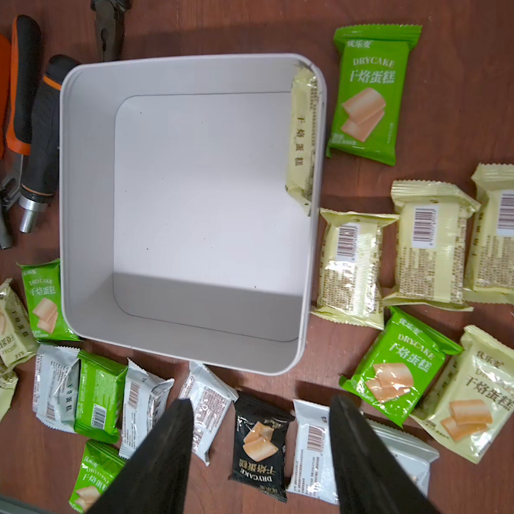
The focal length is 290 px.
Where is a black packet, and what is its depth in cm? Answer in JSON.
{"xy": [259, 445], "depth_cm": 23.4}
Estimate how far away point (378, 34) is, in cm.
19.7
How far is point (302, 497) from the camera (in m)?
0.250
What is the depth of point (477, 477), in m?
0.217
